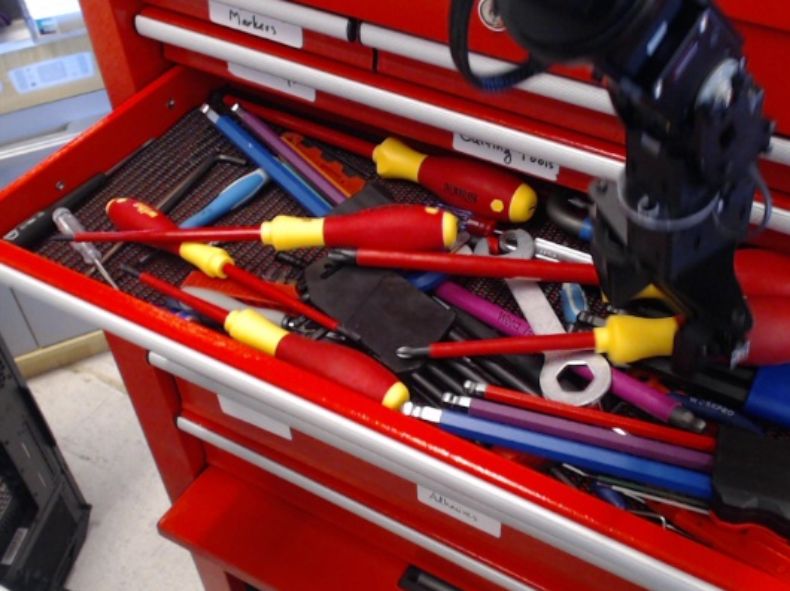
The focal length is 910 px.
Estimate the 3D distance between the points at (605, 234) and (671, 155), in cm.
10.1
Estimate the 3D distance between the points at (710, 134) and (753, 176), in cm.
5.8
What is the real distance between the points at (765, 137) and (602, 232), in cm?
10.8
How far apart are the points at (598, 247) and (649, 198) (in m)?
0.07
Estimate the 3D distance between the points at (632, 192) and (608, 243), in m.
0.06
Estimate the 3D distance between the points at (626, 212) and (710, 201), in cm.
3.3
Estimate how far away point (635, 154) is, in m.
0.34
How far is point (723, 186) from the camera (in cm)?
33.6
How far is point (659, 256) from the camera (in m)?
0.38
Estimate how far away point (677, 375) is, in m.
0.43
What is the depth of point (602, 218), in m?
0.42
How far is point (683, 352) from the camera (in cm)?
40.4
